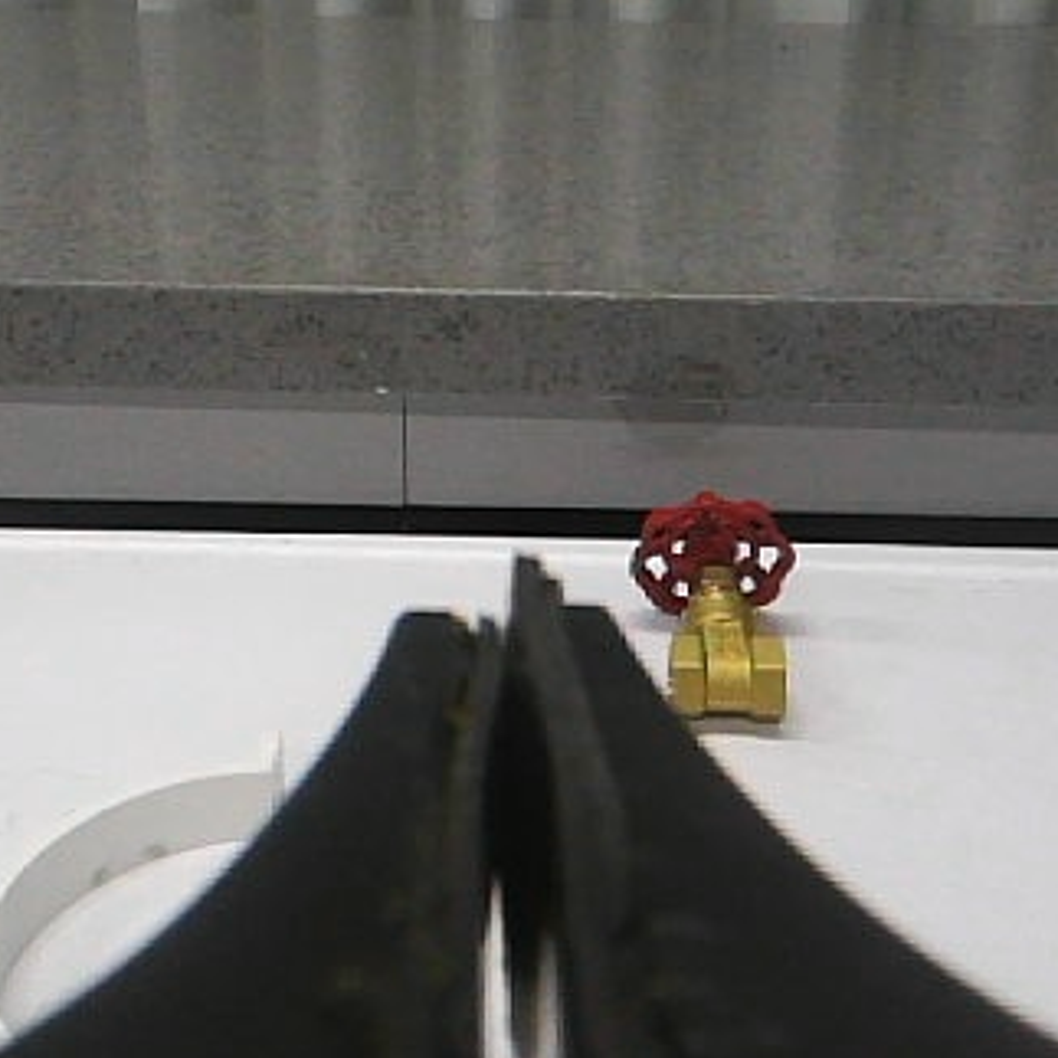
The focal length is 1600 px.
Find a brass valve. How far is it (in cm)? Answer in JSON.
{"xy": [725, 653], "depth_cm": 47.7}
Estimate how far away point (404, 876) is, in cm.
8.1
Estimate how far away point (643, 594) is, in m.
0.549
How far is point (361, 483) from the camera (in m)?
0.596
